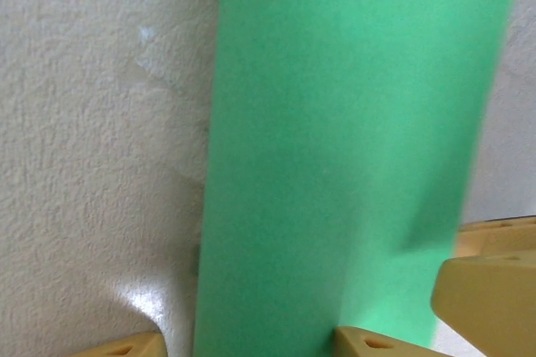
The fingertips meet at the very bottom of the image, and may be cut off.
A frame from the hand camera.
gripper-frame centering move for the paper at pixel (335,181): right by 2.0cm, then up by 4.4cm
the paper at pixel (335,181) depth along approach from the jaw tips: 0.6cm
